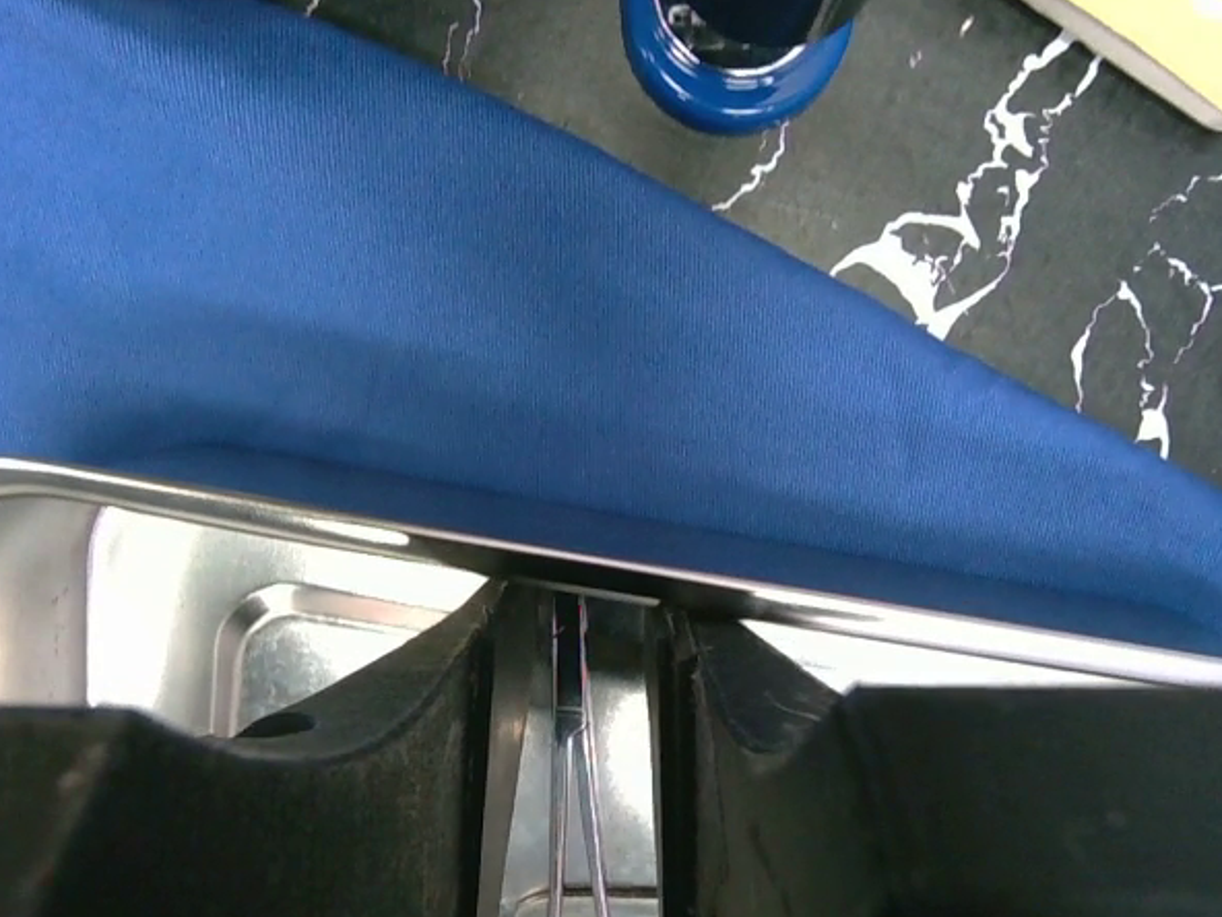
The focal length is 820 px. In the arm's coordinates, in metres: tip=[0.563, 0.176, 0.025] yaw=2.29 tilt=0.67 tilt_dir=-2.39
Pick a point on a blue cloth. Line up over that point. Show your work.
Blue cloth: at (285, 265)
Going straight down, the gripper lands at: (588, 572)
Gap right in the image ≈ -0.051 m
Gap up in the image ≈ 0.054 m
Image right, in the arm's axes = (cos(yaw), sin(yaw)) = (cos(2.29), sin(2.29)) = (-0.659, 0.752)
Image up, in the arm's axes = (-sin(yaw), cos(yaw)) = (-0.752, -0.659)
Move = gap right × image right + gap up × image up = -0.051 × (-0.659, 0.752) + 0.054 × (-0.752, -0.659) = (-0.007, -0.074) m
Target = tip + move = (0.563, 0.176) + (-0.007, -0.074) = (0.556, 0.102) m
Length of the move = √((-0.007)² + (-0.074)²) = 0.074 m
Lined up to begin with (within 0.02 m)? 0.074 ≥ 0.02, so no
